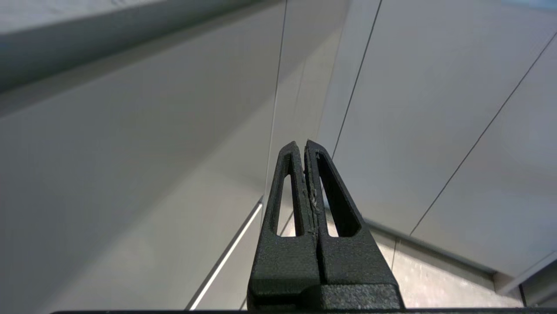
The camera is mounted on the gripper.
the spot at (x=508, y=205) observed depth:
741 millimeters
front-most of the spot at (x=501, y=86), the spot at (x=541, y=195):
the spot at (x=501, y=86)
the spot at (x=419, y=29) compared to the spot at (x=329, y=134), nearer:
the spot at (x=419, y=29)
depth reading for the spot at (x=460, y=101):
634 millimeters
estimated depth of the spot at (x=108, y=63):
150 millimeters
d(the spot at (x=541, y=195), the spot at (x=501, y=86)):
320 millimeters
3D dist the spot at (x=329, y=134) to the spot at (x=419, y=29):
344 millimeters
Distance (the spot at (x=108, y=63), the spot at (x=460, y=101)):
705 millimeters
